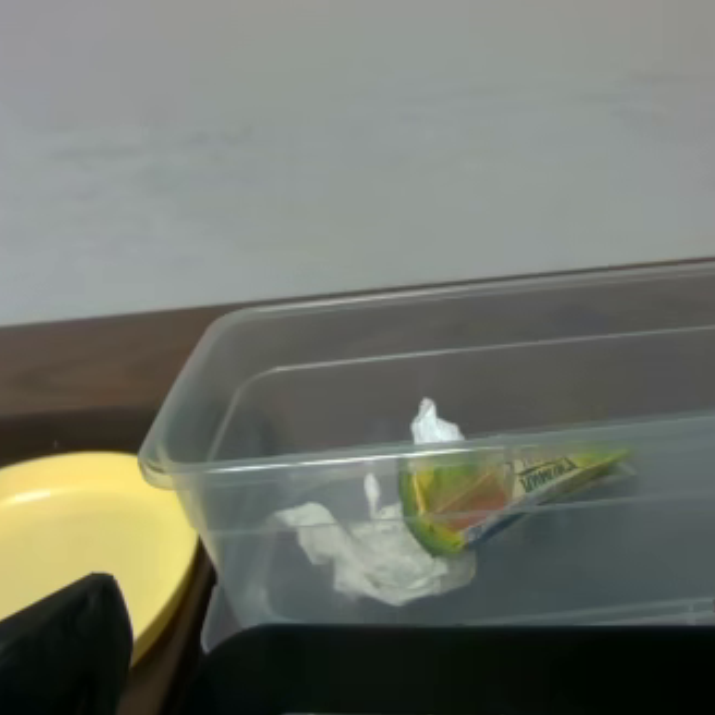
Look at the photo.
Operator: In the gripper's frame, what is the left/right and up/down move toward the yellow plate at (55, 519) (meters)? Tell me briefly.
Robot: Move 0.223 m to the left and 0.158 m down.
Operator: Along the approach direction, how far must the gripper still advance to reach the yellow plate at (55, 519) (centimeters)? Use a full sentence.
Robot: The approach-axis offset between the TCP and the yellow plate at (55, 519) is 24.1 cm.
